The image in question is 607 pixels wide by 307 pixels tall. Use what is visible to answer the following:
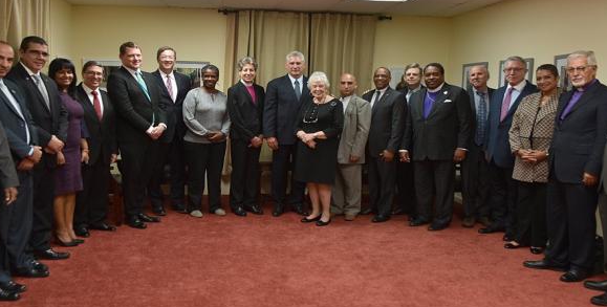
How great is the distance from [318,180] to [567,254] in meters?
2.10

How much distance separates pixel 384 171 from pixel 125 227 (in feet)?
8.32

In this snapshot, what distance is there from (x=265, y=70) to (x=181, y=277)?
373 centimetres

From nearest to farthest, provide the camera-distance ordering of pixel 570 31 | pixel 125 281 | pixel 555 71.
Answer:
1. pixel 125 281
2. pixel 555 71
3. pixel 570 31

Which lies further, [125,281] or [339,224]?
[339,224]

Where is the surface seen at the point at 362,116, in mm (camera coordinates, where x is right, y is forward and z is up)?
(564, 5109, 354)

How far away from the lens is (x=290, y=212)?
5.48 metres

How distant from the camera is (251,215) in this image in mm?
5305

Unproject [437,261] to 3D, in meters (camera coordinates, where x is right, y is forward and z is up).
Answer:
(1.03, 4.08, -0.83)

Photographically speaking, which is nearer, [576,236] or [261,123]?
[576,236]

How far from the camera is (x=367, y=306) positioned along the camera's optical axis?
3162 millimetres

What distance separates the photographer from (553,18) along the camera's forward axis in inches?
202

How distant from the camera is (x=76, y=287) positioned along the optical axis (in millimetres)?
3275

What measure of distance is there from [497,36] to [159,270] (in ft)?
15.0

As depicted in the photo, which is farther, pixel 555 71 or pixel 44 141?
pixel 555 71

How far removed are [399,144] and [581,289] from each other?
2.04m

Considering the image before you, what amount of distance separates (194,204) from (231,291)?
207 cm

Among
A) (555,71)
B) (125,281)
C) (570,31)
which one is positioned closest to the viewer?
(125,281)

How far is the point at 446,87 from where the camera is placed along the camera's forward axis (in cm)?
490

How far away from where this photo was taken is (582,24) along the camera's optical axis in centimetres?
475

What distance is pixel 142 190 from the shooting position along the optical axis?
15.8 ft

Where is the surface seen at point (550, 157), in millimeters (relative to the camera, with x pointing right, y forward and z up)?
(1774, 3860, -30)

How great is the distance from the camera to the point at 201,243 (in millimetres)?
4305
